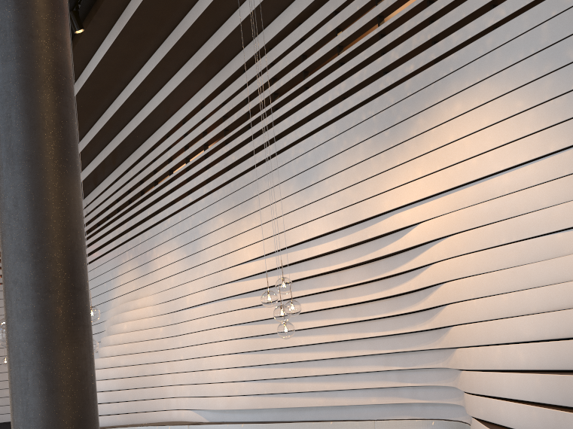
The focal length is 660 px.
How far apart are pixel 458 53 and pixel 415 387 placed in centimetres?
329

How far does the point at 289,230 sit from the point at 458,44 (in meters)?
2.68

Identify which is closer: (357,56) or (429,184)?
(429,184)

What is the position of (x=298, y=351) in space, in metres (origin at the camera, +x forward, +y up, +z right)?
(7.60, -1.59, 0.14)

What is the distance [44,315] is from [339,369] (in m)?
4.96

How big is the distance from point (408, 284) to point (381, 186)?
92 cm

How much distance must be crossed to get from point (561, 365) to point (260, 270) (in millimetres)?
4346

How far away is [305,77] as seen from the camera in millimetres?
7325

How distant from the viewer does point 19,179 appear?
2.86 metres

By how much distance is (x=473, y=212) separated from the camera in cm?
525

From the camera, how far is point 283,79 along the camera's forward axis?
7607mm

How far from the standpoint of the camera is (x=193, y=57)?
28.2 feet

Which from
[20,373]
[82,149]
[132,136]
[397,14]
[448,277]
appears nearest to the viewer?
[20,373]

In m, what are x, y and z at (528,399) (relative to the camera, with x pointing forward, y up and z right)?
(4.05, -1.13, 1.48)

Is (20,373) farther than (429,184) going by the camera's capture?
No

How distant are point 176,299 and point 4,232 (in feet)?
22.5

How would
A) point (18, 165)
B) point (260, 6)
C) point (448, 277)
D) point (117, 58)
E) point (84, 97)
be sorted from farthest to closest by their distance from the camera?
point (84, 97), point (117, 58), point (260, 6), point (448, 277), point (18, 165)

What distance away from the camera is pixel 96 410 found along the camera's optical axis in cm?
283

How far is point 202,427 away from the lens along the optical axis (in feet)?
28.0

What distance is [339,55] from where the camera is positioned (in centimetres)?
673

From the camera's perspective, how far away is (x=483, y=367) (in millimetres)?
4869

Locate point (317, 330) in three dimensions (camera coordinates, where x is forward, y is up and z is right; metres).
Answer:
(7.37, -1.30, 0.35)

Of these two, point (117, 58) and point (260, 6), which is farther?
point (117, 58)
